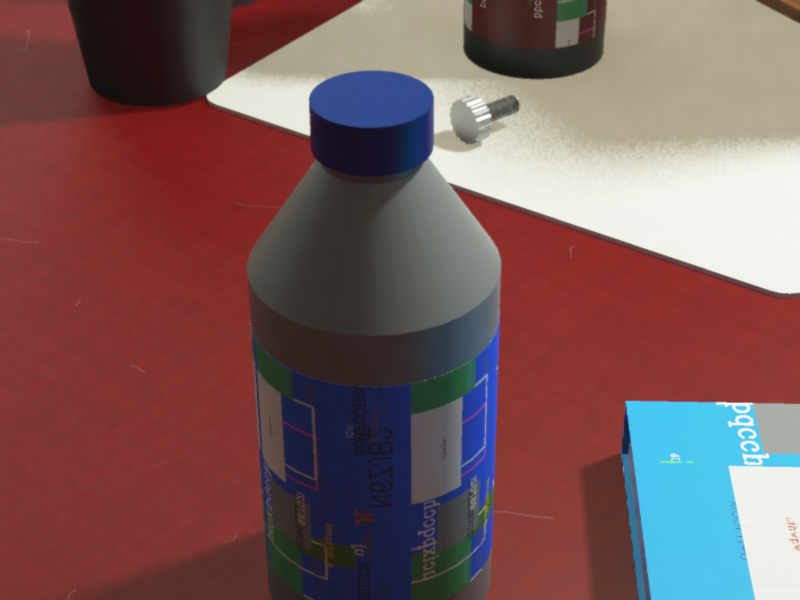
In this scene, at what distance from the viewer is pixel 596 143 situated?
0.695 metres

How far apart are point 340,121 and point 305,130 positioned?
32.0 centimetres

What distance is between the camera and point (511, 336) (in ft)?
1.912

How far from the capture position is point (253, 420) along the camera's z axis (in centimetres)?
54.4

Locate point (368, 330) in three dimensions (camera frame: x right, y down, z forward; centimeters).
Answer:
(-0.8, 0.7, 39.8)

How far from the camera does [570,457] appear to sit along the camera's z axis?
0.527 metres

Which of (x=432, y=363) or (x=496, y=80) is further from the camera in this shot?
(x=496, y=80)

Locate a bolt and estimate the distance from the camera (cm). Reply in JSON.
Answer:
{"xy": [479, 116], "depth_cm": 68.4}

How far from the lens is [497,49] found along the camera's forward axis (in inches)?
29.24

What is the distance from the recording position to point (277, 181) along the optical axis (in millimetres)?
674

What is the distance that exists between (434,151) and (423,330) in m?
0.298

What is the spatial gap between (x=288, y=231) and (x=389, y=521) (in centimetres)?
8.1

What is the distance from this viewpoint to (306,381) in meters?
0.411

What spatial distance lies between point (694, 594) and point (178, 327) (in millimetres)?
223

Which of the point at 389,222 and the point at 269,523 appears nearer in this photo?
the point at 389,222

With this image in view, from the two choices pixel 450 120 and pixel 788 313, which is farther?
pixel 450 120

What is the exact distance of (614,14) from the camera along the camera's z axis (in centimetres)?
80.2

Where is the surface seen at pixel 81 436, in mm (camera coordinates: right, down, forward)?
(-103, 44, 538)
